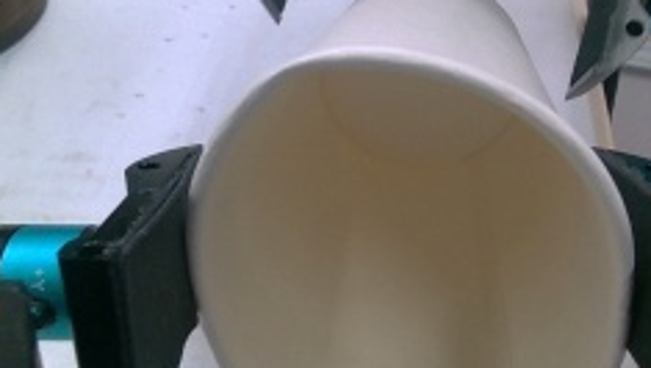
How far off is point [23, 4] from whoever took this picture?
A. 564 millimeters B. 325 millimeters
B
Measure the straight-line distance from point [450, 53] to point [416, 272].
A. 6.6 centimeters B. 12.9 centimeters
A
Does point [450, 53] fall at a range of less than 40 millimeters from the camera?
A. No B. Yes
A
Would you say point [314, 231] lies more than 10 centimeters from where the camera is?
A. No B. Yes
B
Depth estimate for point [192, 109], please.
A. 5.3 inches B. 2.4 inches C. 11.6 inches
C
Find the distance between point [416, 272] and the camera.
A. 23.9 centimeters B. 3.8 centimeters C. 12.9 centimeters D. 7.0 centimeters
C
